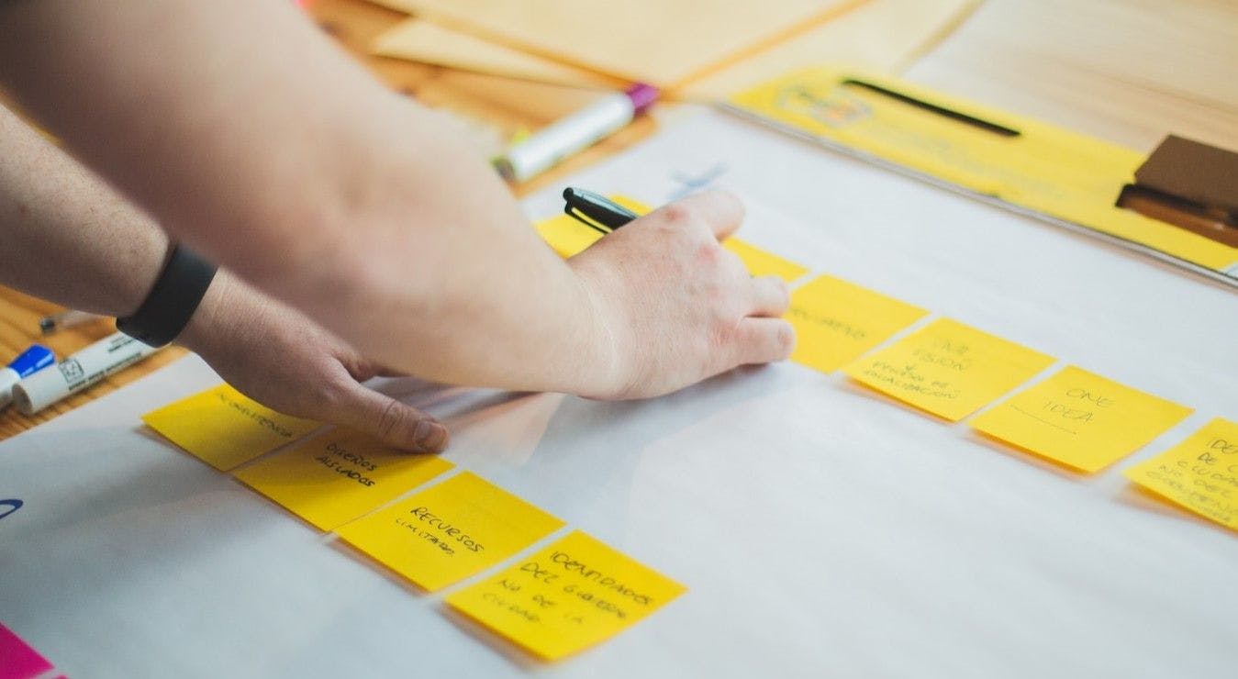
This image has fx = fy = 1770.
Operator: Compared with the orange sticky note seen at [566, 597], is the marker with white body seen at [574, 132] farther from the camera?
Robot: yes
Operator: what depth is the spot at pixel [422, 519] at
In cm, please.
Robot: 78.0cm or so.
Operator: Say the depth of the spot at pixel [945, 539]. In cm, please.
Robot: Close to 75.9cm.
Operator: Does the spot at pixel [487, 273] fall at a range of less than 30cm from the camera?
Robot: no
Operator: So how far away from us is the spot at pixel [768, 294] in this picture? In cm, please.
Robot: It's roughly 87.7cm from the lens.
Operator: How far is the orange sticky note seen at [566, 597] to the marker with white body seen at [574, 132]? In cm, please.
Robot: roughly 42.0cm
Operator: Measure the spot at pixel [487, 273] to the spot at pixel [768, 294], straight line. In cm, please.
Robot: It's about 22.9cm.
